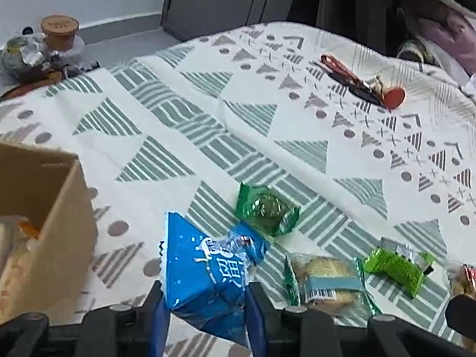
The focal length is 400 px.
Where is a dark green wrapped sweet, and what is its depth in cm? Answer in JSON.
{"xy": [266, 208], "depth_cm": 34.7}
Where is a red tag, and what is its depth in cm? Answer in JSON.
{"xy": [394, 98], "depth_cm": 58.0}
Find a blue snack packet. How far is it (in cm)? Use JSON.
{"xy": [210, 272], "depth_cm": 14.2}
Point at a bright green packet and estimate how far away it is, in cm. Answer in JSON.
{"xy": [402, 264], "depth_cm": 32.4}
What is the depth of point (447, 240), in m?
0.386
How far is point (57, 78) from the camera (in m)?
1.266
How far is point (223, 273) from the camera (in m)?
0.143
